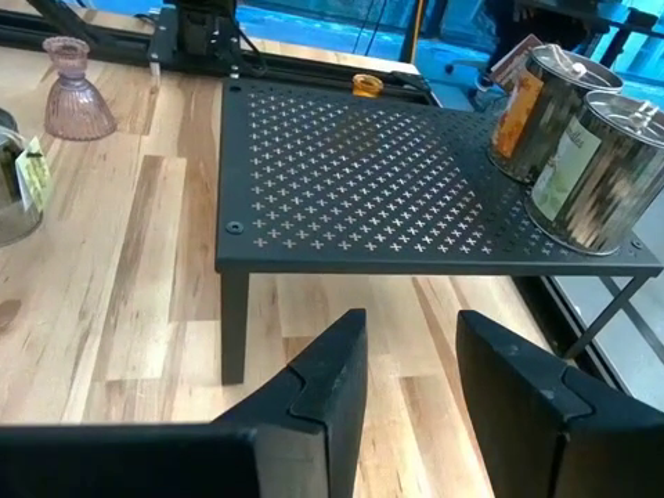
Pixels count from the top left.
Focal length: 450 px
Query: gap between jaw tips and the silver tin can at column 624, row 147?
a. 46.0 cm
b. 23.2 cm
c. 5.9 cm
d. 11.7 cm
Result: b
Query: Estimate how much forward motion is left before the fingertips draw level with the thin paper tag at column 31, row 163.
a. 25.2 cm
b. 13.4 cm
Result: a
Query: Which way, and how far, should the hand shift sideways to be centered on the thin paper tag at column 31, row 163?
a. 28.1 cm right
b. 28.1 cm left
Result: b
